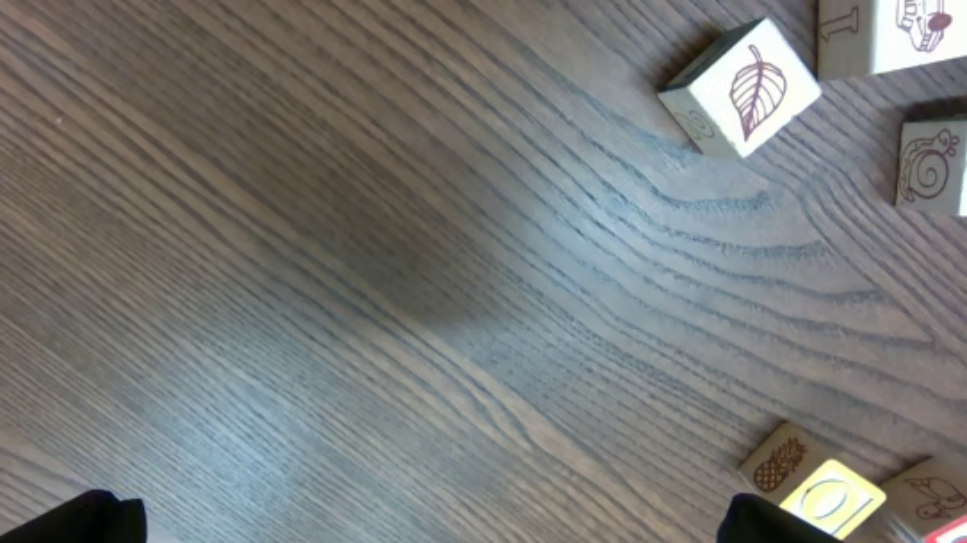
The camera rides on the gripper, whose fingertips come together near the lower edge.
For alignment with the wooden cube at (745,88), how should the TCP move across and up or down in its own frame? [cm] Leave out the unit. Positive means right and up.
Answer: [10.5, 5.9]
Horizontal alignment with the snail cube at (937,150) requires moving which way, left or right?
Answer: right
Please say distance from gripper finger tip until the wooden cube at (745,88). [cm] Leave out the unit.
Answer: 17.0
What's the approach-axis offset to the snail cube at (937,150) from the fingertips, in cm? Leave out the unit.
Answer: 12.5
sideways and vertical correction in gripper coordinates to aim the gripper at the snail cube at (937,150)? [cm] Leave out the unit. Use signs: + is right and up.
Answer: [17.5, 4.0]
